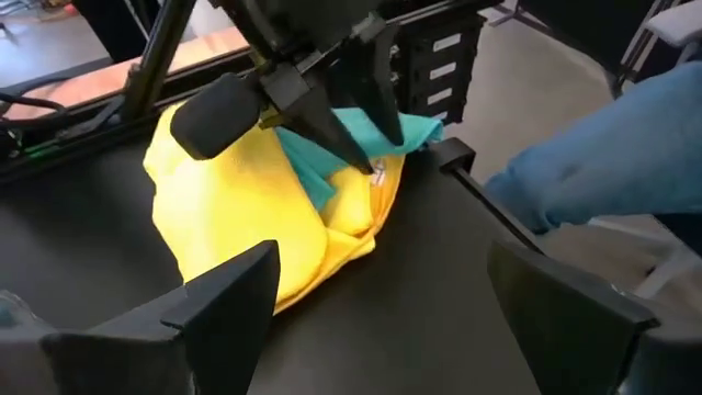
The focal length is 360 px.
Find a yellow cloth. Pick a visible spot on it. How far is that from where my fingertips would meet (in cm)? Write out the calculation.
Where the fingertips would meet: pixel (387, 263), depth ≈ 11.0 cm
Yellow cloth: pixel (233, 203), depth ≈ 24.6 cm
Ahead = object depth - fingertip depth = 24.6 - 11.0 = 13.6 cm
Right of the fingertips ≈ -9.4 cm
Down from the fingertips ≈ -1.7 cm
Total distance = sqrt(ahead^2 + right^2 + down^2) = sqrt(13.6^2 + (-9.4)^2 + (-1.7)^2) = 16.6 cm
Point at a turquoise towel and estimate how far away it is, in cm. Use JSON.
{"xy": [315, 162], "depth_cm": 27.0}
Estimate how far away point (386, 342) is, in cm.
21.9
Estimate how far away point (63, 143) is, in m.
0.339
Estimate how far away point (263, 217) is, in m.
0.245
